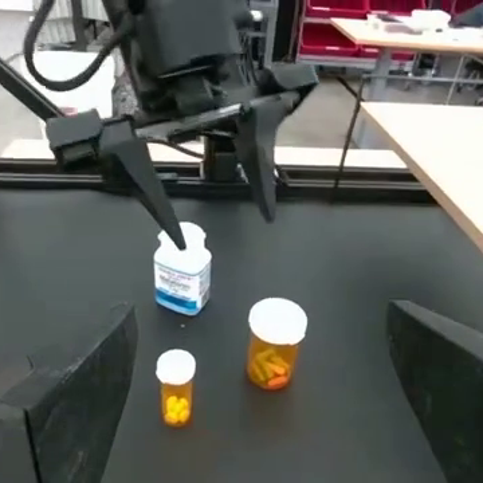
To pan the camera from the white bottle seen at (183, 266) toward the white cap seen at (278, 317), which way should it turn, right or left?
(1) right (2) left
(1) right
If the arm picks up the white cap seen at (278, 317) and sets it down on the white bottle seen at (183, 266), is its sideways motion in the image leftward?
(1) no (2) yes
(2) yes
